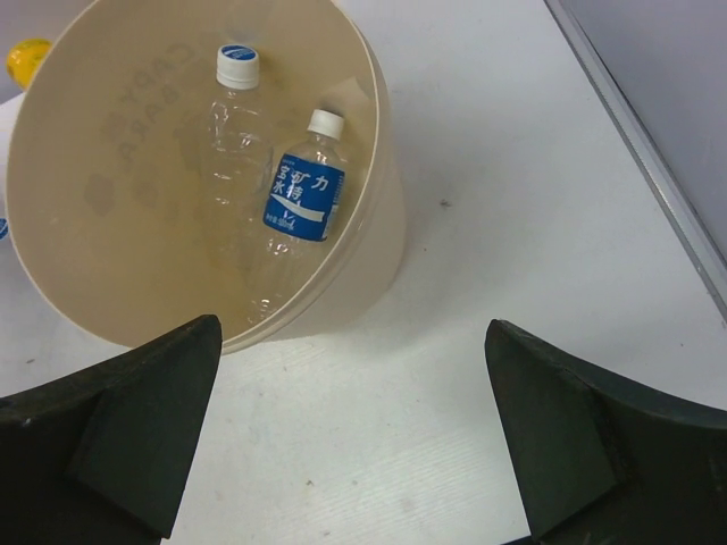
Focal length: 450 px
hand lateral shift for the beige bin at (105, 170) = 188 millimetres to the left
the blue-labelled bottle at (307, 186) offset left or right of the jaws = 44 millimetres to the left
forward reach from fingertips to the blue-labelled bottle at (307, 186) = 225 millimetres
